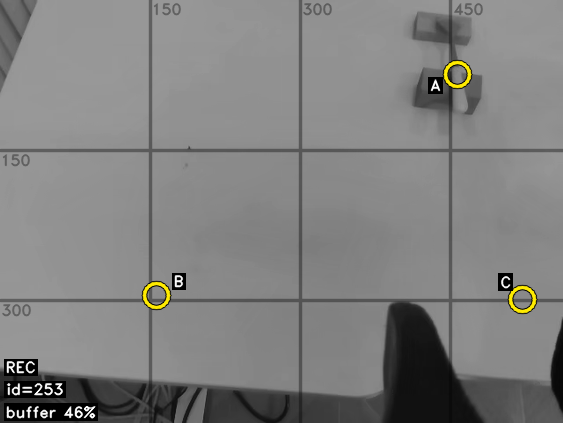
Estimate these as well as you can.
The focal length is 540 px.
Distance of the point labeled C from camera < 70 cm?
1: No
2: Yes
2
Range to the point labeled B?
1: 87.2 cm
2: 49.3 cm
2
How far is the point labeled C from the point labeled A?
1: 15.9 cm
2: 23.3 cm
2
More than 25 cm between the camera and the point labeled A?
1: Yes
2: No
1
